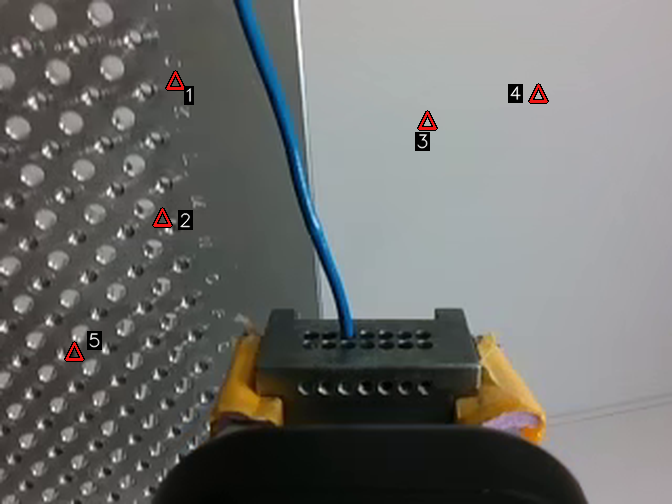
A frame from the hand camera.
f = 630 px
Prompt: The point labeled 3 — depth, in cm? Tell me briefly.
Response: Close to 97.6 centimeters.

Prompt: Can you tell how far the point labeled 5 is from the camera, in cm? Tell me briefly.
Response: It's roughly 30.6 centimeters from the lens.

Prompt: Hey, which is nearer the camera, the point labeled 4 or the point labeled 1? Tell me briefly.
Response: The point labeled 1 is closer to the camera.

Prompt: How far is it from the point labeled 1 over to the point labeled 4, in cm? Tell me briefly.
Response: They're about 85.3 centimeters apart.

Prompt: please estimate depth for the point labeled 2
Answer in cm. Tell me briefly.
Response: It's about 28.3 centimeters away.

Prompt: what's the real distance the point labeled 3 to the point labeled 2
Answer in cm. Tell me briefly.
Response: It's about 75.0 centimeters.

